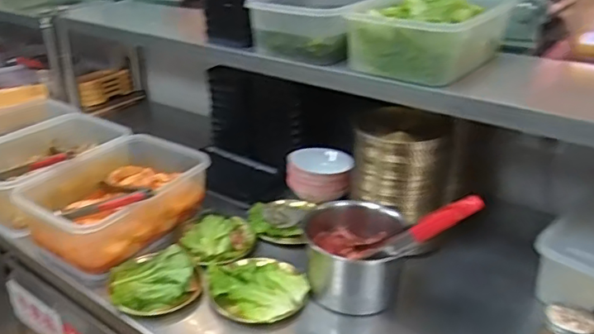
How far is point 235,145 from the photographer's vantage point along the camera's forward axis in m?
1.311

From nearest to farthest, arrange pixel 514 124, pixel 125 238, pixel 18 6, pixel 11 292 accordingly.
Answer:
1. pixel 514 124
2. pixel 125 238
3. pixel 11 292
4. pixel 18 6

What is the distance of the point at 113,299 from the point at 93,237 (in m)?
0.119

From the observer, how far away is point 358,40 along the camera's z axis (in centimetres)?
98.9

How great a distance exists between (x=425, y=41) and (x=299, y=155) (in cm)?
36.6

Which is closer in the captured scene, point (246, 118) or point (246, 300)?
point (246, 300)

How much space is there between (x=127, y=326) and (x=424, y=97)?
2.051 feet

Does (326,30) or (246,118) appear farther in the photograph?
(246,118)

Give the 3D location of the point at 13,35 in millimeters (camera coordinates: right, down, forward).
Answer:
(-1179, -548, 2141)

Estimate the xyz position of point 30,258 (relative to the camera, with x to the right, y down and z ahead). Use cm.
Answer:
(-53.3, 18.3, 102.7)

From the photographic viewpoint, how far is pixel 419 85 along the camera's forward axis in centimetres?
95.9

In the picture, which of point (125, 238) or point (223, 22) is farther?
point (223, 22)

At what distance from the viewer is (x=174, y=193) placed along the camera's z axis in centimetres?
106.5

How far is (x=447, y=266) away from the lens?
994mm

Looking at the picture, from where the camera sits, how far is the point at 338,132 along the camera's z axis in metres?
1.146

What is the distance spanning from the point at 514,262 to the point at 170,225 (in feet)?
1.994

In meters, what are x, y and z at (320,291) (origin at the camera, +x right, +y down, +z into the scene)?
(0.036, 0.205, 0.912)

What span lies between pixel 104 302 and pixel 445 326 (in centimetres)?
59.3

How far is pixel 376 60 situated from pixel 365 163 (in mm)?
182

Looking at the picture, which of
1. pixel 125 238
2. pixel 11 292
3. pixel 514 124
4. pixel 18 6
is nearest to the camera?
pixel 514 124

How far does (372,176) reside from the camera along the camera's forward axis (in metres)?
1.020

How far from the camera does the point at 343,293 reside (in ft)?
2.950

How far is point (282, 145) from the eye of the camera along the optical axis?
1.230 m
